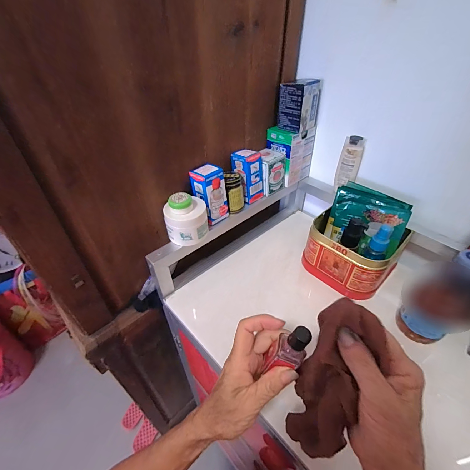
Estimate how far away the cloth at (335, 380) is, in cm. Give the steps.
Edges: (364, 307), (308, 456)
Physical size ≈ 14.8 cm
Apparent size = √((364 - 308)² + (456 - 307)²) = 159 px
Focal length ≈ 260 px
Distance from the camera = focal length · physical size / apparent size = 260 · 14.8 / 159 = 24.2 cm
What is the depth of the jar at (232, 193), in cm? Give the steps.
Edges: (231, 171), (237, 212)
Physical size ≈ 7.8 cm
Apparent size = √((237 - 231)² + (212 - 171)²) = 41 px
Distance from the camera = focal length · physical size / apparent size = 260 · 7.8 / 41 = 49.5 cm
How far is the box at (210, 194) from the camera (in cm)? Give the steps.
Edges: (204, 164), (215, 224)
Physical size ≈ 10.7 cm
Apparent size = √((215 - 204)² + (224 - 164)²) = 61 px
Distance from the camera = focal length · physical size / apparent size = 260 · 10.7 / 61 = 45.6 cm
